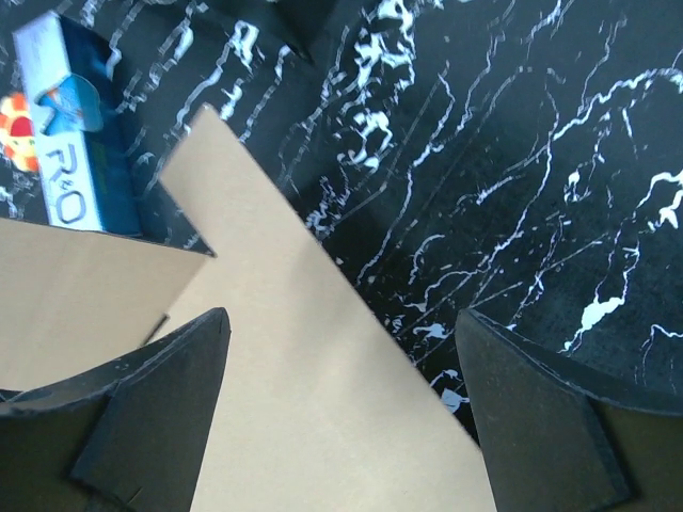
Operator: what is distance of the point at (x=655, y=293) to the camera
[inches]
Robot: 9.7
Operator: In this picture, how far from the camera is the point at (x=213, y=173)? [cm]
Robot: 21.8
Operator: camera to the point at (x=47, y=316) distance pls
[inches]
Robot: 8.1
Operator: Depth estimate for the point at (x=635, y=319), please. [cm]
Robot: 25.0
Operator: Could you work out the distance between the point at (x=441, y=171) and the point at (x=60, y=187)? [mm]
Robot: 290
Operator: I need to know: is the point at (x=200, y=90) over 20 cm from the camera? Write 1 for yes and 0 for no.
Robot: 1
